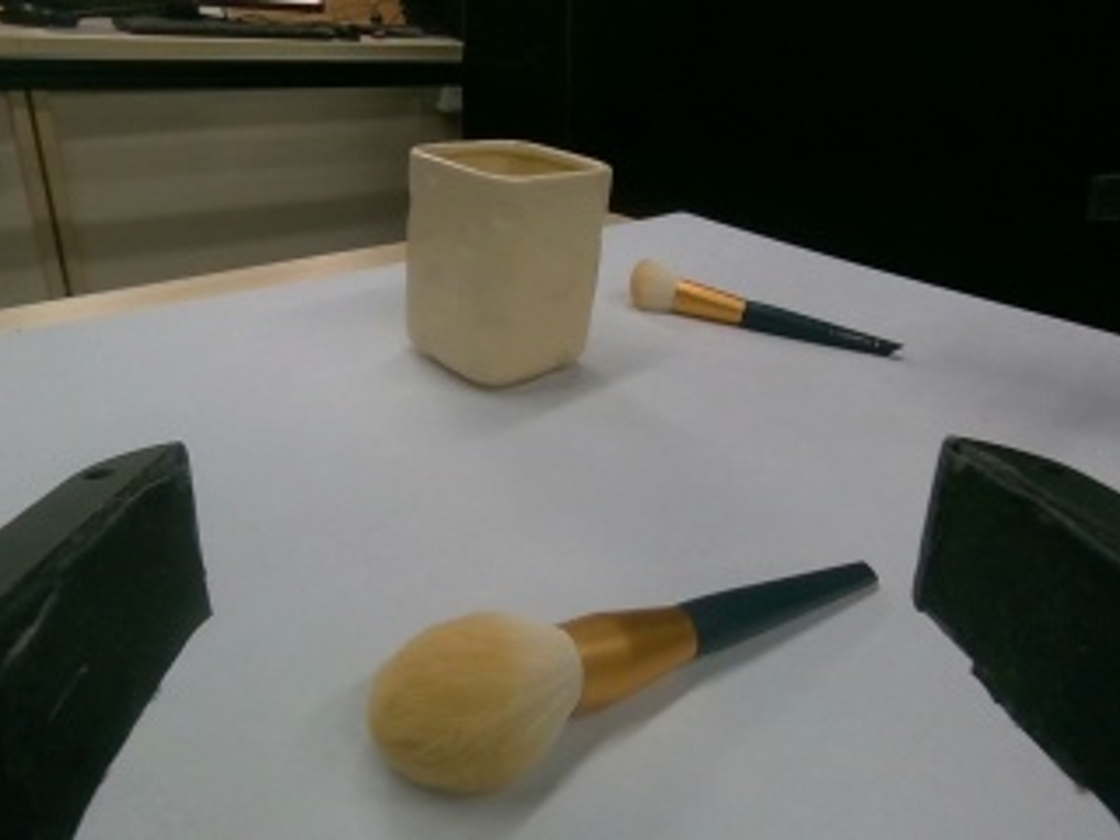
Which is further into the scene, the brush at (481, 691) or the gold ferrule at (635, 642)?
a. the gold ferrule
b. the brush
a
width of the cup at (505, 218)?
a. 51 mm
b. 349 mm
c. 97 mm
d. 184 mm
c
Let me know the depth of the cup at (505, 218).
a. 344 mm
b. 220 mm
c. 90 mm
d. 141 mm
a
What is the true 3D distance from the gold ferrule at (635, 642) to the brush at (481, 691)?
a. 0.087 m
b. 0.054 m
b
